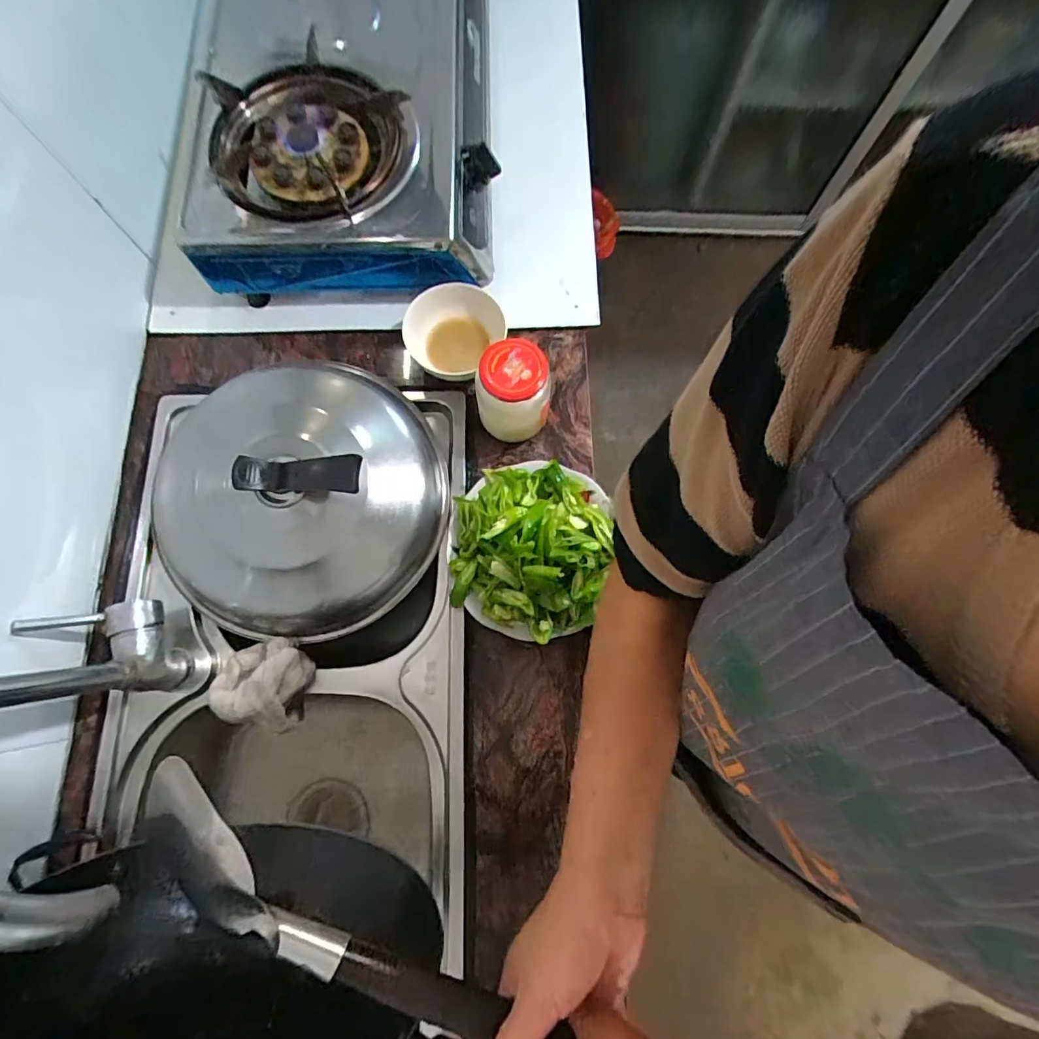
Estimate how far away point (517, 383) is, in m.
0.551
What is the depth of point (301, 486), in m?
0.495
